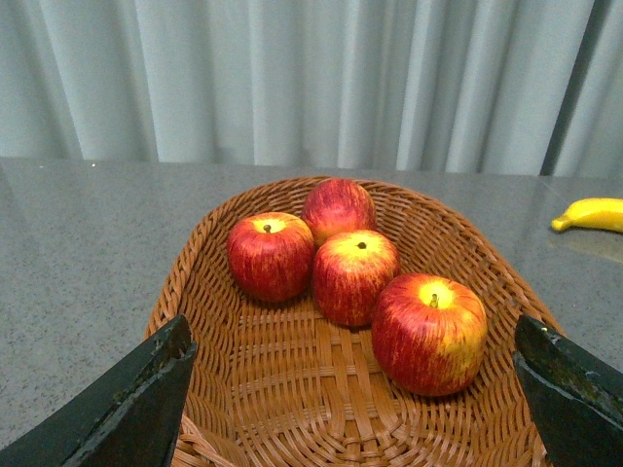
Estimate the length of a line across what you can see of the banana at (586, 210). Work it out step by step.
Real size ≈ 3.4 cm
Opposite edges: (586, 227), (587, 199)
Size in the image = √((587 − 586)² + (227 − 199)²) = 28 px
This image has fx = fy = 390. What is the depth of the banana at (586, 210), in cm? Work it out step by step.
Depth = focal length × real size ÷ size in the image = 390 × 3.4 ÷ 28 = 47.4 cm
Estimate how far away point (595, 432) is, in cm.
7.5
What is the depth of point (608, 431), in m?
0.072
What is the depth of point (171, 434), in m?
0.087
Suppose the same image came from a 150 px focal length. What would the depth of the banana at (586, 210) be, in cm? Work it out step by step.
Depth = focal length × real size ÷ size in the image = 150 × 3.4 ÷ 28 = 18.2 cm
